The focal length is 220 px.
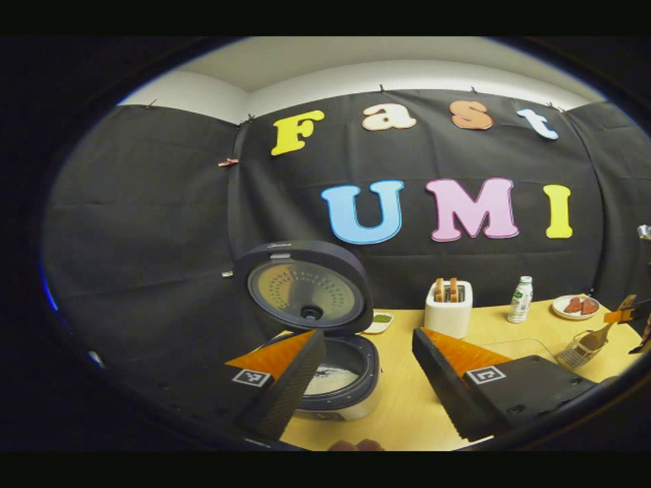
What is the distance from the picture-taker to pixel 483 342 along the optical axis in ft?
1.453

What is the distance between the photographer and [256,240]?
1.062 m

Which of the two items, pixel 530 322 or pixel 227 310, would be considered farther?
pixel 227 310

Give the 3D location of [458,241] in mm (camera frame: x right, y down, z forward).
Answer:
(524, -13, 737)

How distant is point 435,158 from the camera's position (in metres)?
0.723

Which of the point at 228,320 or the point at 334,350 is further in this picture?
the point at 228,320

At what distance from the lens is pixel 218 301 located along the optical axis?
39.12 inches

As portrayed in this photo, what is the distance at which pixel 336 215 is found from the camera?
901mm

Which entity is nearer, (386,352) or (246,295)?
(246,295)

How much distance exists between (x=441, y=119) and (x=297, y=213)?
80.3 centimetres

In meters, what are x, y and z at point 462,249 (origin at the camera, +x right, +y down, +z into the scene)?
(0.542, 0.025, 0.733)

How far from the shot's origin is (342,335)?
40.7 centimetres

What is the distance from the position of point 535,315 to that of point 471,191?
61.0cm

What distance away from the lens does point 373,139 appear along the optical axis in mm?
818

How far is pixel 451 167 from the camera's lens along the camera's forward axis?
0.703 meters

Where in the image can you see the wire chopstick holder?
(579, 349)

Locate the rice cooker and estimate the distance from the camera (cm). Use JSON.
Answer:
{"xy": [338, 379], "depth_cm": 37.0}

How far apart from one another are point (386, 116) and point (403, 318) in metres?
0.979

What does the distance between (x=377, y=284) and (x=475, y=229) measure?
0.487 m
